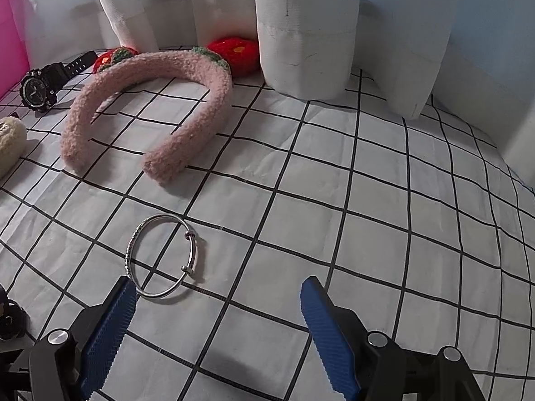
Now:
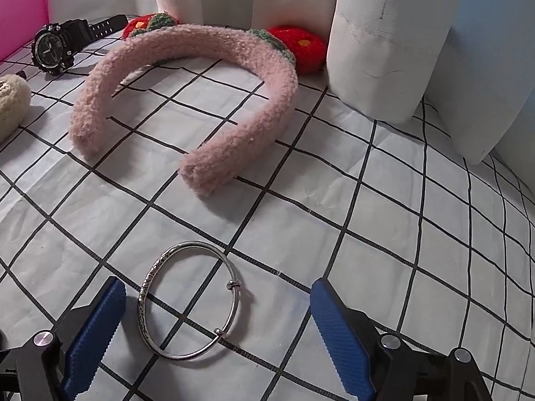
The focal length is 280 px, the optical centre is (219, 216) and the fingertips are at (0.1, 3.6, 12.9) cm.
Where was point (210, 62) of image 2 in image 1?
[166, 81]
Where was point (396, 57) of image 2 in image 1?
[307, 44]
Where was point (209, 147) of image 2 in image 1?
[160, 146]
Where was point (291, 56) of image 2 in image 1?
[225, 64]
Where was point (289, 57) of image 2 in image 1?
[223, 65]
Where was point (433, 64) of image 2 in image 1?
[352, 40]
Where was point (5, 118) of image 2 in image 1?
[9, 152]
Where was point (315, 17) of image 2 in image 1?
[246, 25]
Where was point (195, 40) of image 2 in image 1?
[150, 66]
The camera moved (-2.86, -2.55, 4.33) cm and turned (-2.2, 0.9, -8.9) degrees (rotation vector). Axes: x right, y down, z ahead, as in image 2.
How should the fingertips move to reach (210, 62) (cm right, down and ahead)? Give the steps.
In image 1: (166, 81)
Lens distortion: too large to triangulate
Depth by eye ≈ 21.7 cm
Right of the camera ≈ -0.7 cm
Down from the camera ≈ -13.4 cm
Offset = (right, down, depth) - fingertips = (-0.7, -13.4, 21.7) - (0.1, 3.6, 12.9) = (-0.8, -17.0, 8.8) cm
Between the fingers? no
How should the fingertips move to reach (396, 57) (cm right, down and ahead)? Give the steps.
In image 1: (307, 44)
Lens distortion: too large to triangulate
Depth by eye ≈ 13.5 cm
Right of the camera ≈ 11.7 cm
Down from the camera ≈ -10.6 cm
Offset = (right, down, depth) - fingertips = (11.7, -10.6, 13.5) - (0.1, 3.6, 12.9) = (11.6, -14.2, 0.6) cm
Between the fingers? no
